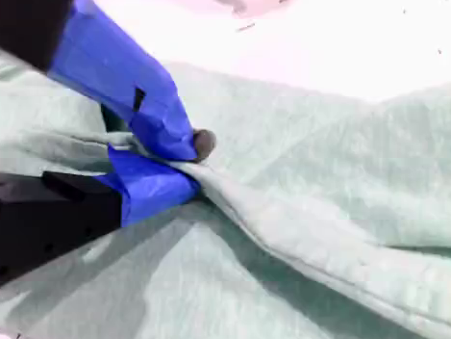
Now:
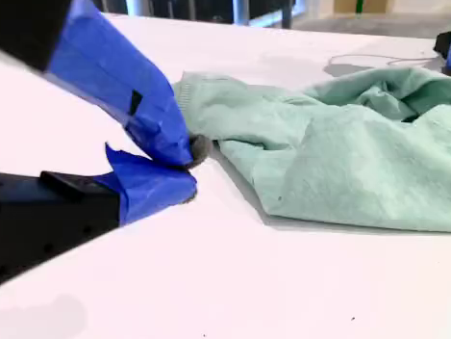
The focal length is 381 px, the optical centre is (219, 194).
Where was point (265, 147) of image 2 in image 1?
hidden
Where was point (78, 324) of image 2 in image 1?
out of view
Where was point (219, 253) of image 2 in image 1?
out of view
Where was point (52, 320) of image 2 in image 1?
out of view
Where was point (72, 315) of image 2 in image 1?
out of view
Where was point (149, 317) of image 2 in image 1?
out of view
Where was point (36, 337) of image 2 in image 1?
out of view
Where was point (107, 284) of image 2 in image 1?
out of view
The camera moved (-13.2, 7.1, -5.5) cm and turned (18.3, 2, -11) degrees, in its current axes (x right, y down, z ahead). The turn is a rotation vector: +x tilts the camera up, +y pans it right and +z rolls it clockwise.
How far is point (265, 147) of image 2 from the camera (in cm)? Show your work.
In image 1: hidden, so can't triangulate
Depth ≈ 21.3 cm
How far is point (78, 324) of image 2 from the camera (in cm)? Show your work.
In image 1: out of view, so can't triangulate
Depth ≈ 13.9 cm
